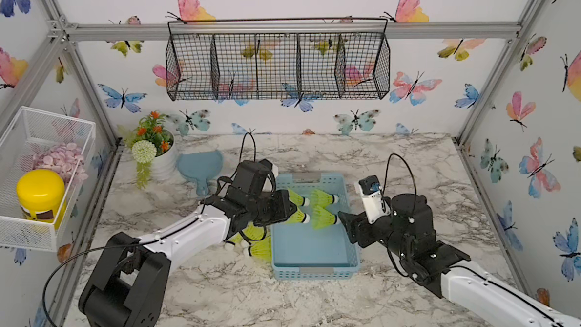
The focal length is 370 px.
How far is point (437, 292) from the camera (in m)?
0.605
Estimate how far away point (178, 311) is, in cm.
87.8
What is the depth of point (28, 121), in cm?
77.7
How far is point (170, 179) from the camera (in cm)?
113.2
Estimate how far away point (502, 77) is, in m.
1.050
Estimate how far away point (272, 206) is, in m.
0.801
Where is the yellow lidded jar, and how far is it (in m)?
(40, 193), 0.641 m
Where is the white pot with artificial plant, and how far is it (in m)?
(151, 144), 1.014 m
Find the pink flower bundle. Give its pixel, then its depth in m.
(68, 159), 0.705 m
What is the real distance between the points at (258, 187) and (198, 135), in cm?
58.2
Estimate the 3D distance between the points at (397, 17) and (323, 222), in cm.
56.7
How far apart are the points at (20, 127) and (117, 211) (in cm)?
36.2
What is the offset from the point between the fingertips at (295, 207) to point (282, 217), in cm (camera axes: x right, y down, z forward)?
-3.6, 1.1, -10.3
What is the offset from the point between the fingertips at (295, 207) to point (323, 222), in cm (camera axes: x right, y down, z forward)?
8.1, 4.7, 9.0
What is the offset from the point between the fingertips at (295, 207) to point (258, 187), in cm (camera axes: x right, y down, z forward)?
-8.6, -5.4, -16.0
